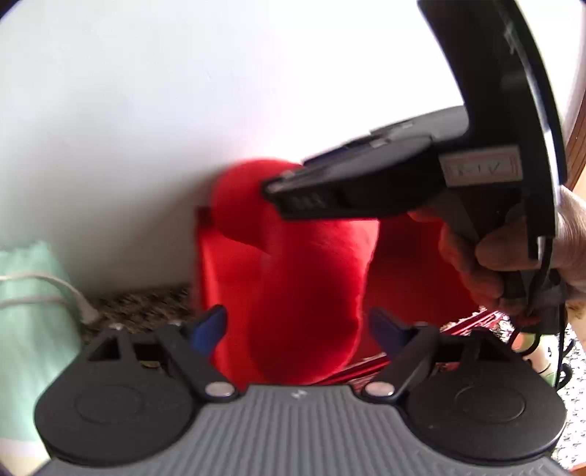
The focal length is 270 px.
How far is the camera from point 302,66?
23.9 cm

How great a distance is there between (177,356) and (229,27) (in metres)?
0.271

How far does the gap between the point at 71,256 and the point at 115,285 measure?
9.7 cm

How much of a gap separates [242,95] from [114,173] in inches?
6.85

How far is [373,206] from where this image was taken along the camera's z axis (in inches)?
3.34

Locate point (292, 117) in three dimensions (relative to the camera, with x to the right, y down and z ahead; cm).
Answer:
(-1.2, -13.8, 27.6)

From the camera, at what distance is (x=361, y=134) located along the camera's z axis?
1.011ft

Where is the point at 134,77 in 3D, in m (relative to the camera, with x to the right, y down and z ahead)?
(-0.168, -0.166, 0.197)

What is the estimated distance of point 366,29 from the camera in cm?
21.8

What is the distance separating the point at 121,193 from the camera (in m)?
0.278

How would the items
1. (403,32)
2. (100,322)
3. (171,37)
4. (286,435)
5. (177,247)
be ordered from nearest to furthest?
(286,435) → (171,37) → (403,32) → (100,322) → (177,247)

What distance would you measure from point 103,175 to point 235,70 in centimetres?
19.5

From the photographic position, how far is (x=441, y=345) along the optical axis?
8.3 centimetres

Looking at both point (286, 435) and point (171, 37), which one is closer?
point (286, 435)

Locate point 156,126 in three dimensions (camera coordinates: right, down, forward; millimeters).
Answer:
(-155, -125, 241)

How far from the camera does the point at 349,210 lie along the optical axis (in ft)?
0.299

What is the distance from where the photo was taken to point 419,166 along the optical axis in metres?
0.076

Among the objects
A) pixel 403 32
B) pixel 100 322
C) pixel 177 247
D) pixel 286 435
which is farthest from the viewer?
pixel 177 247

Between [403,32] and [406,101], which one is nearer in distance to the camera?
[403,32]

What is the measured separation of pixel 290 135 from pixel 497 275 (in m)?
0.252

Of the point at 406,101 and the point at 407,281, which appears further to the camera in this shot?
the point at 407,281

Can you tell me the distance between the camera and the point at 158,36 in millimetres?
176

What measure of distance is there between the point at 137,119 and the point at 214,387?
11.09 inches
